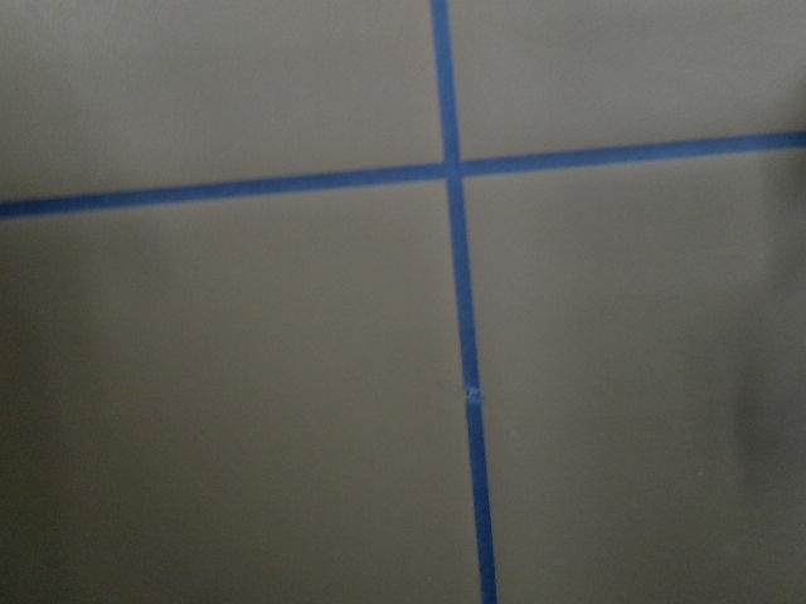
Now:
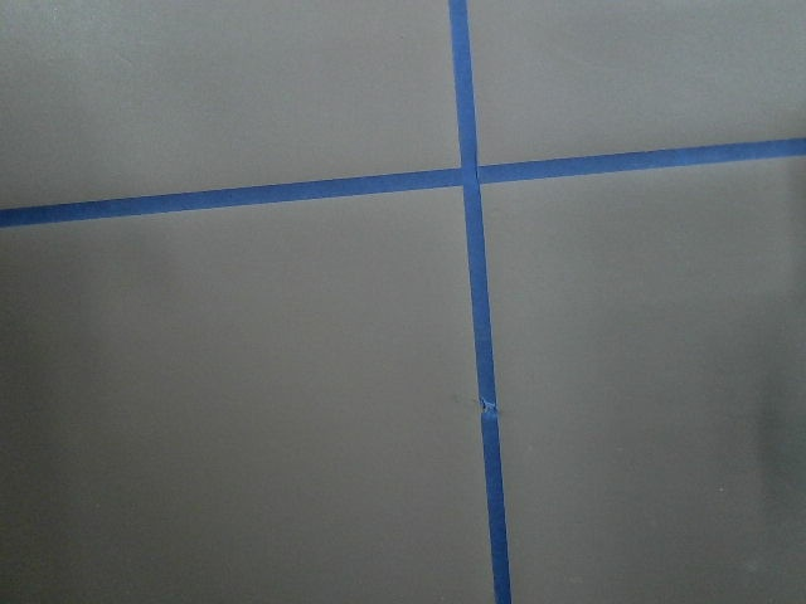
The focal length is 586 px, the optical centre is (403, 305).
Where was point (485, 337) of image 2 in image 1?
[469, 326]
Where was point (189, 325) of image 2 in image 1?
[182, 315]
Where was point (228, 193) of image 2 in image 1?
[219, 187]
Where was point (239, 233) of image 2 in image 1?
[230, 226]
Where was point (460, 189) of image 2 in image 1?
[443, 182]
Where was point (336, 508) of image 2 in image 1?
[326, 493]
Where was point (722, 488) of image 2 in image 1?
[700, 472]
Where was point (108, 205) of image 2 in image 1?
[103, 199]
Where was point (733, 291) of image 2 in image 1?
[709, 280]
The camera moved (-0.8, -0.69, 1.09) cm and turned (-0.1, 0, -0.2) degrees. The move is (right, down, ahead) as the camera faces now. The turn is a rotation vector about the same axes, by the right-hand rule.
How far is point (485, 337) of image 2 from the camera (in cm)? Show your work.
Match in image 1: (469, 326)
Lens distortion: small
With the camera's turn undone = (469, 326) rotated by (0.1, 0, 0.2) degrees = (469, 325)
Disparity in x = 469 − 485 = -16 px
Pixels from centre = 469 − 403 = 66 px
Depth = (focal length × move right − pixels from centre × move ahead) / disparity = (586 × (-0.8) − 66 × 1.09) / (-16) = (-468.8 − 71.94) / (-16) = -540.74 / (-16) = 33.8 cm
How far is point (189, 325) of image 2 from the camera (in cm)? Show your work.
Match in image 1: (182, 315)
Lens distortion: small
With the camera's turn undone = (182, 315) rotated by (0.1, 0, 0.2) degrees = (182, 313)
Disparity in y = 313 − 325 = -12 px
Pixels from centre = 313 − 305 = 8 px
Depth = (focal length × move down − pixels from centre × move ahead) / disparity = (586 × (-0.69) − 8 × 1.09) / (-12) = (-404.34 − 8.72) / (-12) = -413.06 / (-12) = 34.4 cm
